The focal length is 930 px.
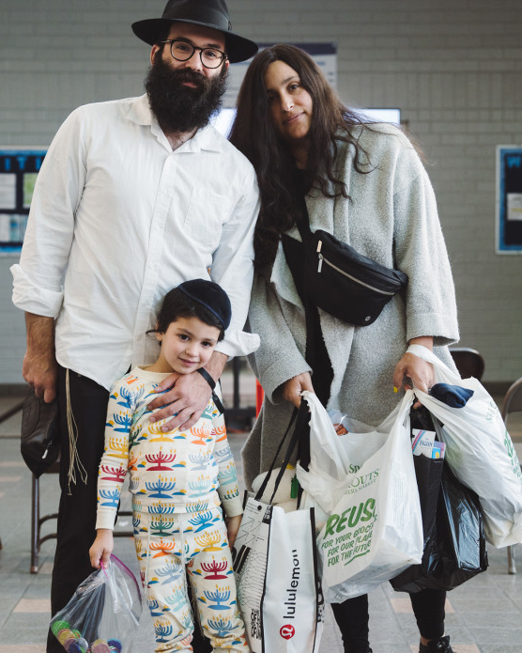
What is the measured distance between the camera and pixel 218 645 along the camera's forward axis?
210 cm

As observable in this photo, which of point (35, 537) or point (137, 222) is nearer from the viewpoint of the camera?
point (137, 222)

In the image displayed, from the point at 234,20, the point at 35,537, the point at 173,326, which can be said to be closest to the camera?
the point at 173,326

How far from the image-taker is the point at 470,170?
818cm

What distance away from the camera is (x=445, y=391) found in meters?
2.12

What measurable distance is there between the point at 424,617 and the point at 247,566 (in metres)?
0.62

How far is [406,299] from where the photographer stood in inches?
89.7

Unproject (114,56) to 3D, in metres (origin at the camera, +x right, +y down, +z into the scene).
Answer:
(-1.25, -2.30, 8.00)

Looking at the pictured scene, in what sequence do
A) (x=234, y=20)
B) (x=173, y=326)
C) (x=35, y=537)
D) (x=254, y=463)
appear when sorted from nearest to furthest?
(x=173, y=326)
(x=254, y=463)
(x=35, y=537)
(x=234, y=20)

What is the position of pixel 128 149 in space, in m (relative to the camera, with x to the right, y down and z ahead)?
(-0.30, -0.40, 2.12)

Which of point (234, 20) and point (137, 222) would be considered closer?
point (137, 222)

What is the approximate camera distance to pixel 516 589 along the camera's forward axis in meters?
3.33

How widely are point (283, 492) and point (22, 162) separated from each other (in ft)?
21.1

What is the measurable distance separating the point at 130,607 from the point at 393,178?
1183mm

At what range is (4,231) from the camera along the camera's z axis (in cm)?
802

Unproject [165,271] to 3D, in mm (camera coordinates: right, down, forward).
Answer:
(-217, -126, 2126)

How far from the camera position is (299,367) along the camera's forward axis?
2247 millimetres

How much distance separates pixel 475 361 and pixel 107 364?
2.42m

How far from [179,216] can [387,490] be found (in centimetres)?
77

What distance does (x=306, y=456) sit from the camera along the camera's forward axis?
7.22ft

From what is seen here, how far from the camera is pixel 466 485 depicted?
2198mm

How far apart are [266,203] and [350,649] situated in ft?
3.80
